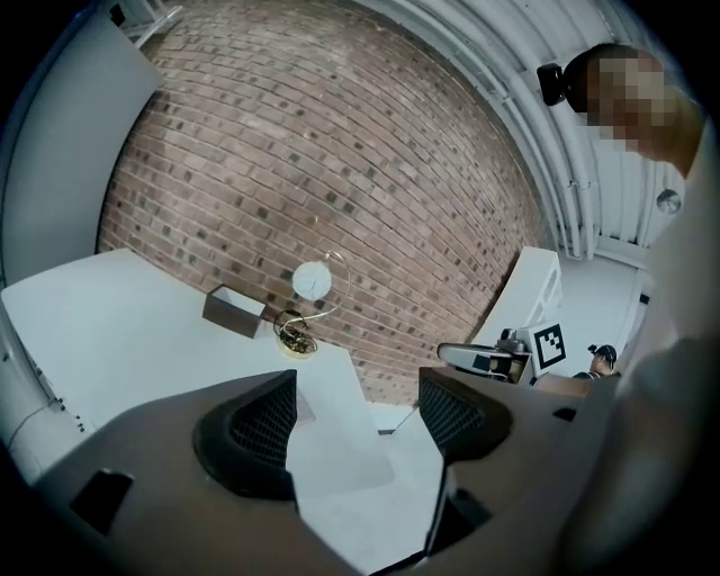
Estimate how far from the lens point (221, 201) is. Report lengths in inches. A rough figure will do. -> 19 inches
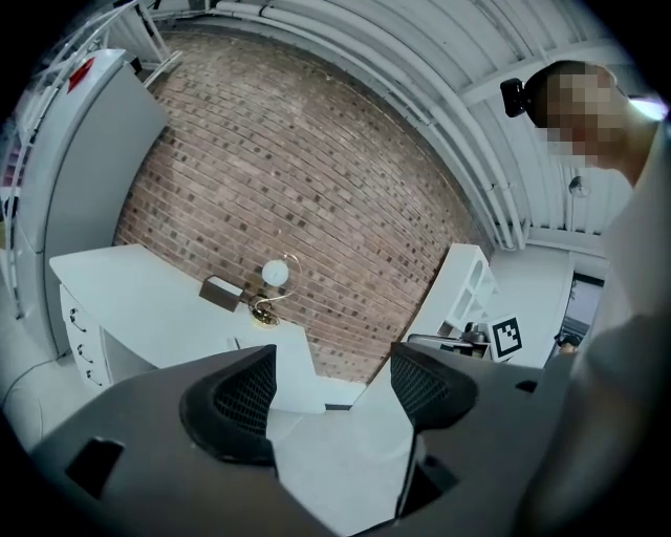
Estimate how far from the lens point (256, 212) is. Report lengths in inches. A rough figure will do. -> 31 inches
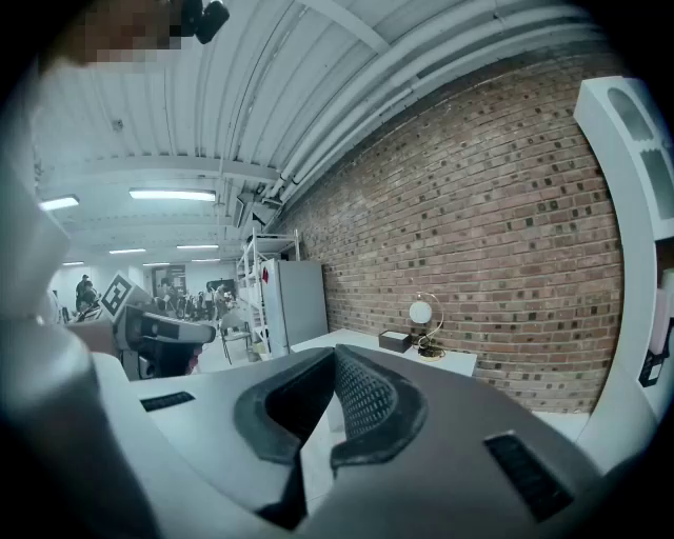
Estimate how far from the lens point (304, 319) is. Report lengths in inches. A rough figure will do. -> 60 inches
